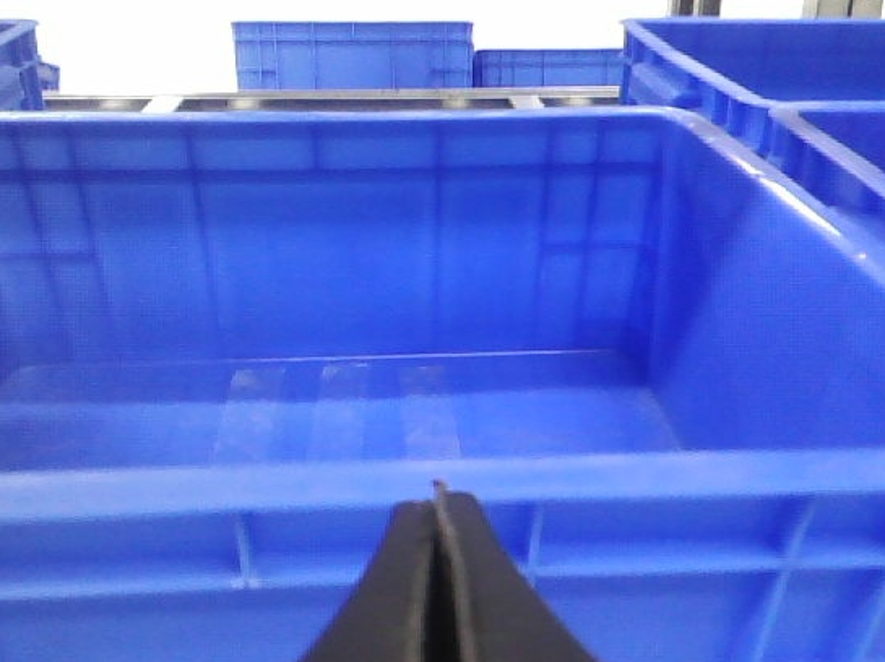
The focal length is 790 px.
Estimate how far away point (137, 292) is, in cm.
45.8
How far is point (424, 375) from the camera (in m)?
0.47
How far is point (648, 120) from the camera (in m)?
0.42
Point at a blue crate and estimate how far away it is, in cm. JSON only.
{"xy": [283, 55], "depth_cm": 106.4}
